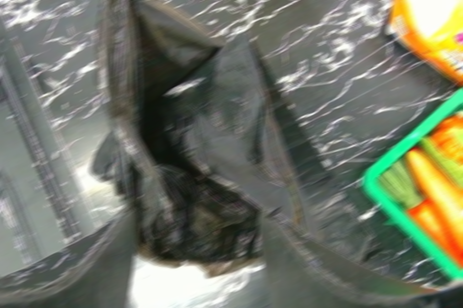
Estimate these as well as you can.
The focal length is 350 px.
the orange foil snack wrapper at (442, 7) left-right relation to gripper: right
